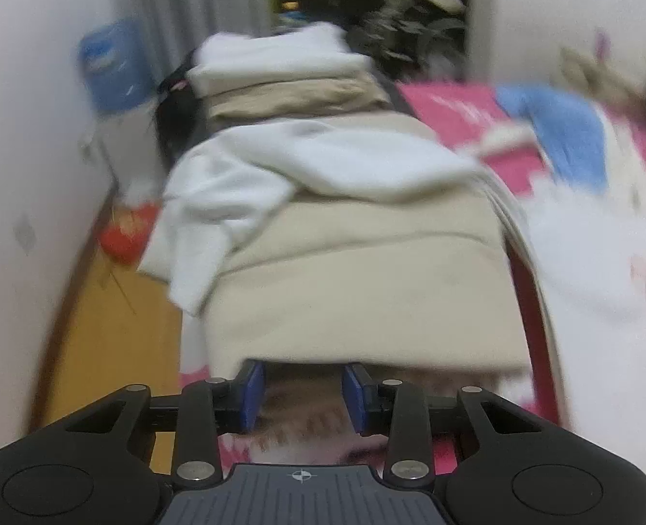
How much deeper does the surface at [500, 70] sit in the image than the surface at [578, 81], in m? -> 0.25
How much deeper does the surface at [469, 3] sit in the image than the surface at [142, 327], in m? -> 0.50
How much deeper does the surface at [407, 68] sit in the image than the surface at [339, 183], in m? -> 1.76
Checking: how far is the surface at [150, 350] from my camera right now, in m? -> 0.95
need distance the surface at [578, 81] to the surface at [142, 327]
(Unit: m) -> 2.16
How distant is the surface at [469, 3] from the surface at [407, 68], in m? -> 0.61
